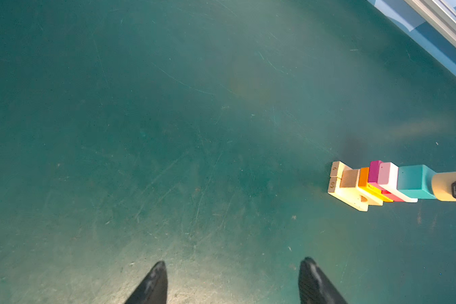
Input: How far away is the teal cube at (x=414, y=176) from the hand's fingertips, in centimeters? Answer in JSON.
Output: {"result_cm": 27.7}
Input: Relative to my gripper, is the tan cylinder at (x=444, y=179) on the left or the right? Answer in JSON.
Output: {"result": "right"}
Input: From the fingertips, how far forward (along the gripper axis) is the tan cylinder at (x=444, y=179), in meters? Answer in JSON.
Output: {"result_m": 0.136}
